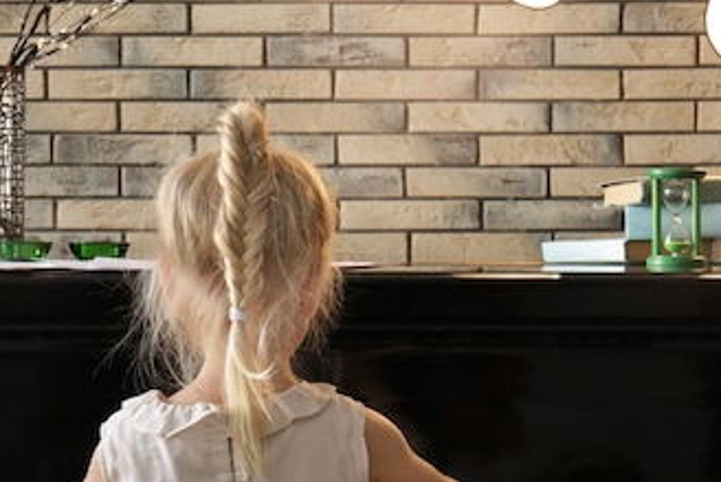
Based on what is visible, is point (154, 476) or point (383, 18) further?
point (383, 18)

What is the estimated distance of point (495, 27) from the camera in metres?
3.42

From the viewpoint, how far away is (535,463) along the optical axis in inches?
93.4

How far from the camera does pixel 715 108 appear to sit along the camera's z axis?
11.3ft

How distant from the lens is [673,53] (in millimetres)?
3440

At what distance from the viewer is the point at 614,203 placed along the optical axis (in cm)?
288

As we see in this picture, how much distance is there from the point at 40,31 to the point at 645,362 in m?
1.52

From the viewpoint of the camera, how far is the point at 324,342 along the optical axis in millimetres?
2347

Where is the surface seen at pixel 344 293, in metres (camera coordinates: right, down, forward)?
(-0.02, 0.07, 2.34)

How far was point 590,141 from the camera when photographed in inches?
136

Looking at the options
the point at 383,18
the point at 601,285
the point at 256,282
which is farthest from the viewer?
the point at 383,18

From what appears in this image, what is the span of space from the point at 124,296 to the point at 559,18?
53.5 inches

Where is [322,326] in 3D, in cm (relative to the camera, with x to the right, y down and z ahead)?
(-5, 11, 234)

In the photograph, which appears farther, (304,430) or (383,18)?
(383,18)

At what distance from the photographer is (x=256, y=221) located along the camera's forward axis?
1840mm

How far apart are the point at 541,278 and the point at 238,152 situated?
25.6 inches

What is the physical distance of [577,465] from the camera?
2.38m

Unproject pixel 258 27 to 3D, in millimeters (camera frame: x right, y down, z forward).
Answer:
(-191, -399, 3409)

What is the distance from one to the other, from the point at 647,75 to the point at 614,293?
3.79ft

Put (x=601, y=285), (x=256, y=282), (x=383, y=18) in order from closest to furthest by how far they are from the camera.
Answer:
(x=256, y=282) < (x=601, y=285) < (x=383, y=18)

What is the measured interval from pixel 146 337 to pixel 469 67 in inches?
49.8

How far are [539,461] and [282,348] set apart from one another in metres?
0.57
